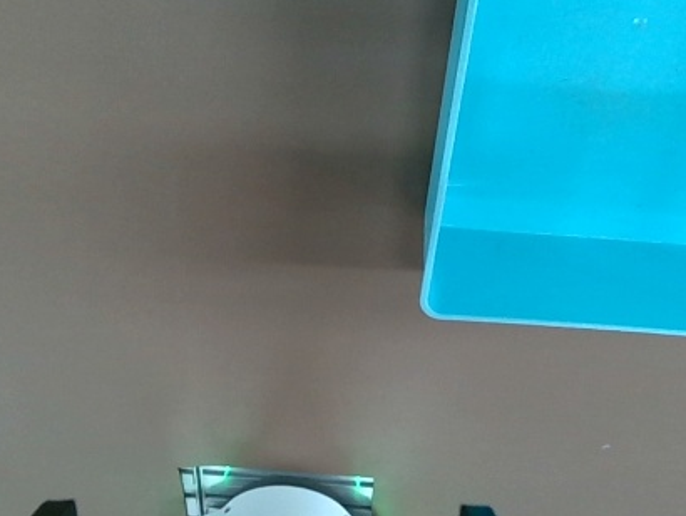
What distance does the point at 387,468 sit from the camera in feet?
2.042

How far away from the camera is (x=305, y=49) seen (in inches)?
16.43

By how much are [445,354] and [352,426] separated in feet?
0.390

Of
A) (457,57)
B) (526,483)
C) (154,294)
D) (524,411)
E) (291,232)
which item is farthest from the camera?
(526,483)

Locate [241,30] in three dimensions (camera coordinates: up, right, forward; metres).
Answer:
(0.143, -0.064, 0.412)

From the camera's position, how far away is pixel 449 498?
25.32 inches

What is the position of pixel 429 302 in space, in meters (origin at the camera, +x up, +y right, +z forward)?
(-0.028, 0.053, 0.402)

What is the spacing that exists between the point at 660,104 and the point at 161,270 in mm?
375

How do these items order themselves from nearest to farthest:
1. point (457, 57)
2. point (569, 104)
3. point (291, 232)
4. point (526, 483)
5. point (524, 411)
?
point (457, 57) < point (569, 104) < point (291, 232) < point (524, 411) < point (526, 483)

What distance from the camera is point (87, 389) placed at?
583 millimetres

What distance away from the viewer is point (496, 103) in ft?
1.415

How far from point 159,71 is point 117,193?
100 millimetres

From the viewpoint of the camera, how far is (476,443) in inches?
23.58

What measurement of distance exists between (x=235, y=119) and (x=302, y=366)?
8.79 inches

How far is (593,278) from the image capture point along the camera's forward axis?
43.8 centimetres

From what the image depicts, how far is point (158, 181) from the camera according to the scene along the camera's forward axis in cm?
46.9

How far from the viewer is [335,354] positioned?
550mm

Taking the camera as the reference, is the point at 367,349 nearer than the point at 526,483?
Yes

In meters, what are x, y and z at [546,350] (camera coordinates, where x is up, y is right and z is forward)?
(-0.077, 0.168, 0.539)

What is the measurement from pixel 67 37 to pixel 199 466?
0.415m

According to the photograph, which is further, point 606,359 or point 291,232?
point 606,359

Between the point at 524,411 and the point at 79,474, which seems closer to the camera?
the point at 524,411

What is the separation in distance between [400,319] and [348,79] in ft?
0.652
